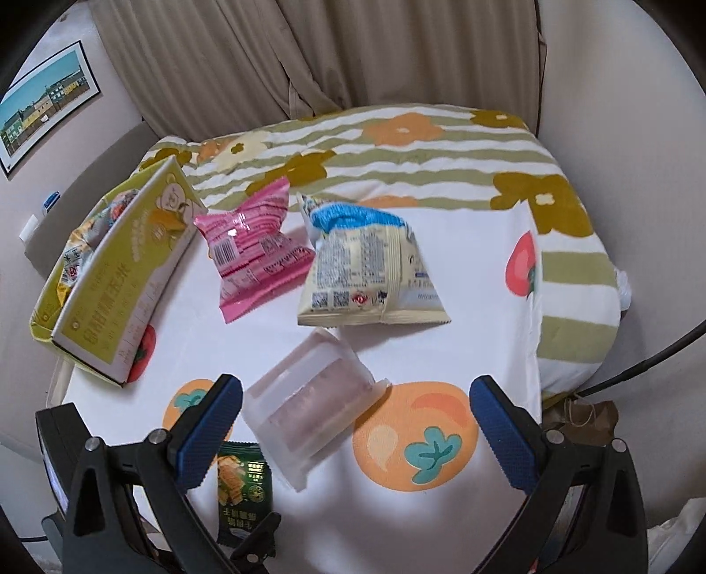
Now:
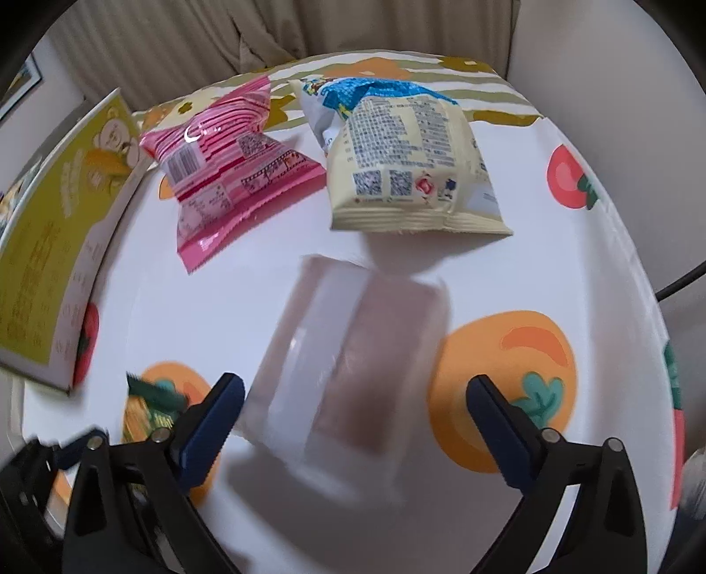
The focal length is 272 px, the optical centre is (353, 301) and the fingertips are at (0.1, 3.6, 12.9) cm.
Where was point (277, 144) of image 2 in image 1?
[288, 242]
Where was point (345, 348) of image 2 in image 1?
[304, 393]
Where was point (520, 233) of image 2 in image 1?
[457, 320]
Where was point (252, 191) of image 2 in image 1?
[272, 274]
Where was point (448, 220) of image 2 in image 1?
[382, 317]
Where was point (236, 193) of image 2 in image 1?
[260, 275]
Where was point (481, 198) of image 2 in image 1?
[415, 298]
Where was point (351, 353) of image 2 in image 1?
[307, 397]
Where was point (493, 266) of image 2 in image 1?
[424, 346]
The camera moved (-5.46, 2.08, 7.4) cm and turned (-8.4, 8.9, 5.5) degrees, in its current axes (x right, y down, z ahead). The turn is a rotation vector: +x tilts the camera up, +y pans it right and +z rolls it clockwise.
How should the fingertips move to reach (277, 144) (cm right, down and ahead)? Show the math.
Match in image 1: (288, 242)
Lens distortion: too large to triangulate
Depth: about 14.8 cm
Right of the camera: about -4.9 cm
Down from the camera: about -10.1 cm
From the fingertips = (right, down, depth) - fingertips = (-4.9, -10.1, 14.8) - (0.1, 3.6, 12.9) = (-5.0, -13.7, 1.9) cm
Between the fingers? no
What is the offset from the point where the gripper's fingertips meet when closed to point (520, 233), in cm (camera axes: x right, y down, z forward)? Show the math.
Match in image 1: (457, 320)
Lens distortion: too large to triangulate
Depth: about 14.3 cm
Right of the camera: about 10.4 cm
Down from the camera: about -4.3 cm
From the fingertips = (right, down, depth) - fingertips = (10.4, -4.3, 14.3) - (0.1, 3.6, 12.9) = (10.3, -7.9, 1.4) cm
Between the fingers? no
